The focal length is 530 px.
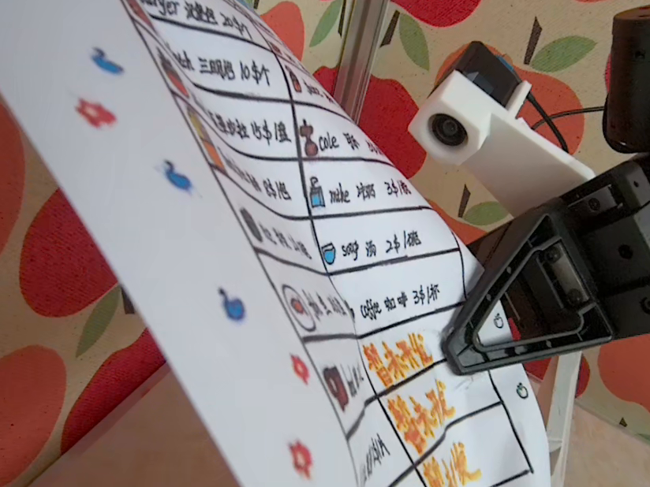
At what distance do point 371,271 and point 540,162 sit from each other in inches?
4.17

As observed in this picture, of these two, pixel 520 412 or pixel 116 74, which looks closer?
pixel 116 74

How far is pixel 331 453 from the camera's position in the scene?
87 millimetres

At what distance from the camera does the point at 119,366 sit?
1.784ft

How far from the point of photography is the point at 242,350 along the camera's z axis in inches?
3.23

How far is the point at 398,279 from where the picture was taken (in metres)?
0.199

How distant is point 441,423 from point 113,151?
149 millimetres

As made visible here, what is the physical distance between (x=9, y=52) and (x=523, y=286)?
8.27 inches

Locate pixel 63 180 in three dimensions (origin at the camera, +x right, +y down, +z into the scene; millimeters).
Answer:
(-35, -8, 75)

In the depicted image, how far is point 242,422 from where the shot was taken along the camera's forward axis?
75 mm

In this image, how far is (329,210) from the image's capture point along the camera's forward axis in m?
0.183

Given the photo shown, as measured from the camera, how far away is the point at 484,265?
232mm

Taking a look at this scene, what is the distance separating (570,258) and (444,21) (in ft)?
1.600

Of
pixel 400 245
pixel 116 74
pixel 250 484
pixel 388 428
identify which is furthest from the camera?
pixel 400 245

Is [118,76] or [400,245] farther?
[400,245]

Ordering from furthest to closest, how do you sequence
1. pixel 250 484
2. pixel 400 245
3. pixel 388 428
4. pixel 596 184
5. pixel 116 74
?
pixel 596 184, pixel 400 245, pixel 388 428, pixel 116 74, pixel 250 484

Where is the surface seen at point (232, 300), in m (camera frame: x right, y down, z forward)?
(-0.015, 0.009, 0.086)

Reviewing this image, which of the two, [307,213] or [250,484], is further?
[307,213]

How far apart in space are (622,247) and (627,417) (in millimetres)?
631

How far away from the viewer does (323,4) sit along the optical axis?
0.612 meters

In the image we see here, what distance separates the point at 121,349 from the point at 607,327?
0.458 meters

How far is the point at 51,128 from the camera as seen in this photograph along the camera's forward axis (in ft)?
0.259

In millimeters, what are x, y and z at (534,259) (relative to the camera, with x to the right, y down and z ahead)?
(92, 7, 227)
